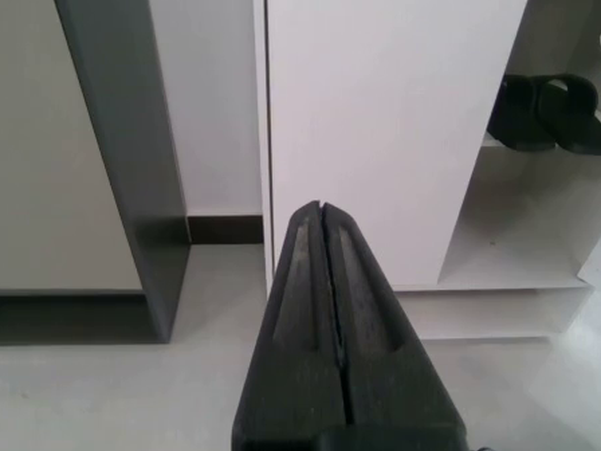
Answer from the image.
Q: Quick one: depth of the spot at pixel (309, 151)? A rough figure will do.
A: 50cm
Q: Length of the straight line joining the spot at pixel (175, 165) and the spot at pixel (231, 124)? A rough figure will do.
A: 12cm
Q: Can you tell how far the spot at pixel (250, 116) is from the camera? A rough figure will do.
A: 76cm
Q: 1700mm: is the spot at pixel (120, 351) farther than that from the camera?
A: no
